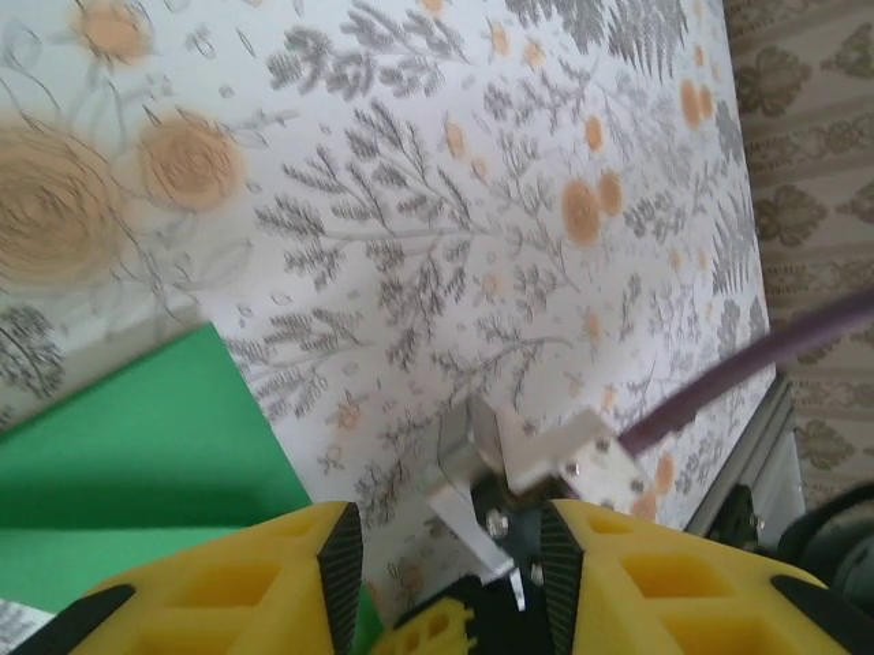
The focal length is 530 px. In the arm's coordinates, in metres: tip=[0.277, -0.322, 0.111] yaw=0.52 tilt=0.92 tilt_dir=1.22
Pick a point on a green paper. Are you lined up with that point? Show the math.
Green paper: at (137, 452)
Spot straight below the gripper: (227, 463)
Error right in the image ≈ -0.025 m
Error up in the image ≈ 0.006 m
Image right, in the arm's axes = (cos(yaw), sin(yaw)) = (cos(0.52), sin(0.52)) = (0.868, 0.497)
Image up, in the arm's axes = (-sin(yaw), cos(yaw)) = (-0.497, 0.868)
Move = error right · image right + error up · image up = -0.025 · (0.868, 0.497) + 0.006 · (-0.497, 0.868) = (-0.025, -0.007) m
New position = tip + move = (0.277, -0.322) + (-0.025, -0.007) = (0.252, -0.329) m
Length of the move = √((-0.025)² + (-0.007)²) = 0.026 m
Lined up (within 0.02 m)? 0.026 ≥ 0.02, so no
